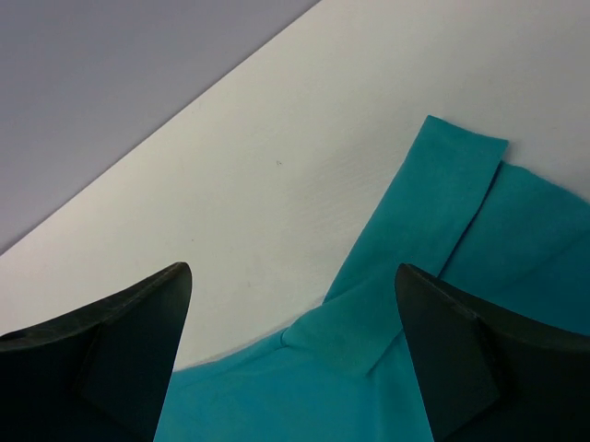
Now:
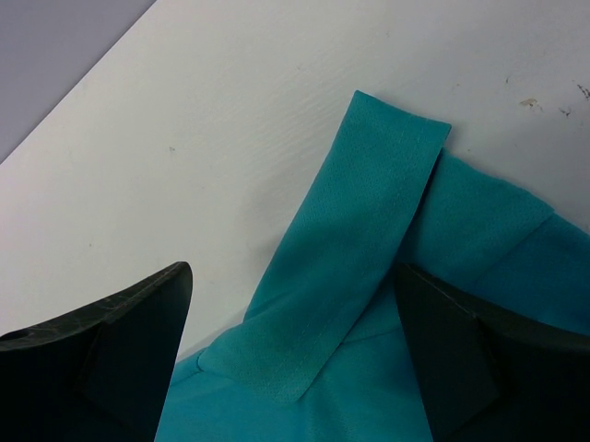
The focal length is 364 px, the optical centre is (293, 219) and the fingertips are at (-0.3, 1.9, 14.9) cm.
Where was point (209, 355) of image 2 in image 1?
[292, 332]
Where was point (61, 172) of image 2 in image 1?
[170, 176]
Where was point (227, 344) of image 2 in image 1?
[308, 323]
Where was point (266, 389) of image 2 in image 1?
[342, 361]
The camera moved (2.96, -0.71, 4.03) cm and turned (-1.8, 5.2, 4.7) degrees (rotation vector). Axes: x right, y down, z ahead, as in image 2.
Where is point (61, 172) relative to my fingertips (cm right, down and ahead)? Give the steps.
Same point in image 1: (170, 176)
Lens distortion: small
Corrected for the turn = (170, 176) rotated by (1.8, -5.2, -4.7) degrees = (128, 175)
Parallax in x = 128 - 61 = 67 px
Pixels from centre = 128 - 293 = -165 px
Depth = (focal length * move right - pixels from centre * move ahead) / parallax = (364 * 2.96 - (-165) * 4.03) / 67 = (1077.44 - (-664.95)) / 67 = 1742.39 / 67 = 26.0 cm
Right of the camera: about -16.8 cm
Down from the camera: about -3.4 cm
Offset = (right, down, depth) - fingertips = (-16.8, -3.4, 26.0) - (-0.3, 1.9, 14.9) = (-16.5, -5.3, 11.1) cm
Between the fingers? no
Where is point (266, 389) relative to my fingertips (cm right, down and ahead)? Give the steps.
Same point in image 1: (342, 361)
Lens distortion: small
Corrected for the turn = (342, 361) rotated by (1.8, -5.2, -4.7) degrees = (319, 344)
Parallax in x = 319 - 266 = 53 px
Pixels from centre = 319 - 293 = 26 px
Depth = (focal length * move right - pixels from centre * move ahead) / parallax = (364 * 2.96 - 26 * 4.03) / 53 = (1077.44 - 104.78) / 53 = 972.66 / 53 = 18.4 cm
Right of the camera = (x - centre x) * depth / focal length = (266 - 293) * 18.4 / 364 = -1.4 cm
Down from the camera = (y - centre y) * depth / focal length = (389 - 219) * 18.4 / 364 = 8.6 cm
Offset = (right, down, depth) - fingertips = (-1.4, 8.6, 18.4) - (-0.3, 1.9, 14.9) = (-1.1, 6.7, 3.5) cm
Between the fingers? no
